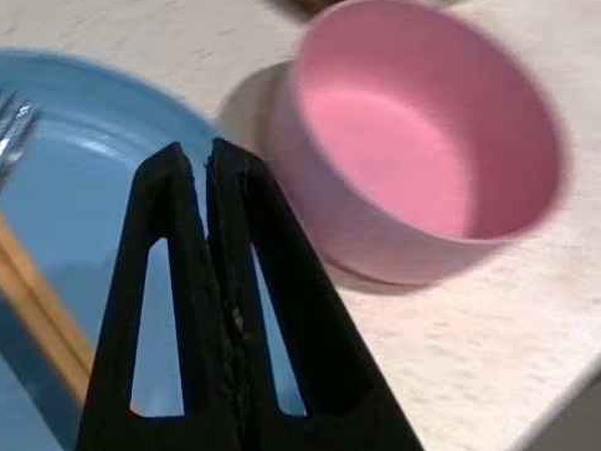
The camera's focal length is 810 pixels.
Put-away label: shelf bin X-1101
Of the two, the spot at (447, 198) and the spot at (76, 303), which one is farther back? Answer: the spot at (447, 198)
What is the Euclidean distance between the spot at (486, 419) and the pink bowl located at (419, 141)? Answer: 12.0cm
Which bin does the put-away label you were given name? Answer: The label names shelf bin X-1101.
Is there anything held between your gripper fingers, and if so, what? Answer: Nothing, the gripper is empty.
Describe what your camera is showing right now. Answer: Black gripper fingers are above a light surface with a pink bowl on the right and, on the left, a blue plate with a fork and a tan stick-like item on it.
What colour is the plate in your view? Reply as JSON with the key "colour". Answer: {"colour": "blue"}
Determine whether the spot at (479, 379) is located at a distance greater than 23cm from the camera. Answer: yes
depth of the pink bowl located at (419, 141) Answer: 37.2cm
